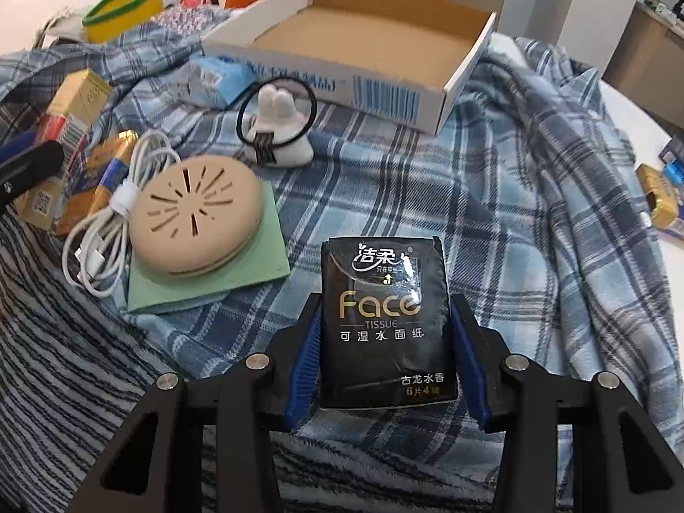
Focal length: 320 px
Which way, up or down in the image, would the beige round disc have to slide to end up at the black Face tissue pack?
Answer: down
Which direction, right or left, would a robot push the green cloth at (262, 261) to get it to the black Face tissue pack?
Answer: right
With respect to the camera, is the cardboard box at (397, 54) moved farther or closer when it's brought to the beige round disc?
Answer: closer
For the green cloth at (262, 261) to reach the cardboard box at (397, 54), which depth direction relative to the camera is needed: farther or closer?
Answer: farther
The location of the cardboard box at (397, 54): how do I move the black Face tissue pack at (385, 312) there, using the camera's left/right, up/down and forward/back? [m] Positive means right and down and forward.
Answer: [0.010, -0.189, 0.171]
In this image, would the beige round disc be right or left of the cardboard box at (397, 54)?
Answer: left
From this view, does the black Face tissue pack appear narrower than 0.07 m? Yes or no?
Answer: Yes
